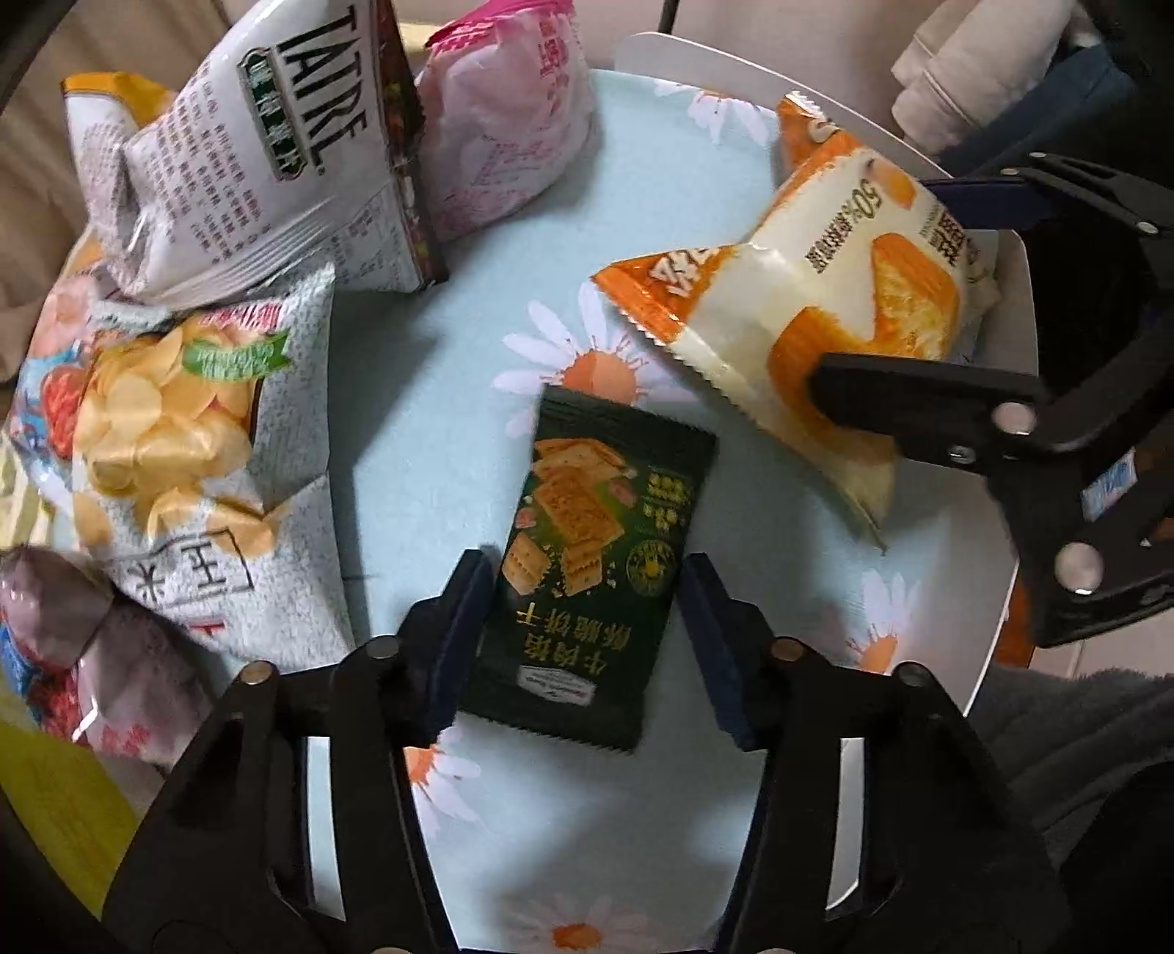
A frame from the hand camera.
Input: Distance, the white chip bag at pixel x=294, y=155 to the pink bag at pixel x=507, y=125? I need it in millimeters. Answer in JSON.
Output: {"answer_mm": 54}
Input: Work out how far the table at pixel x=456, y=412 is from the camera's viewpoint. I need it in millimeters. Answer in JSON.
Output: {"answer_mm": 132}
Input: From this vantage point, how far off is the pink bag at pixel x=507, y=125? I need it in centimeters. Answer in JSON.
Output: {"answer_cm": 9.1}
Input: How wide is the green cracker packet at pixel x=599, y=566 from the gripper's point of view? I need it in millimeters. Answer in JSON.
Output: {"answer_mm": 46}
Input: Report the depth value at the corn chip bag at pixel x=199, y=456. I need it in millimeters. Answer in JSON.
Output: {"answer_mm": 77}
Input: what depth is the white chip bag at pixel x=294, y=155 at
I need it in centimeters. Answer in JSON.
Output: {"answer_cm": 6.1}
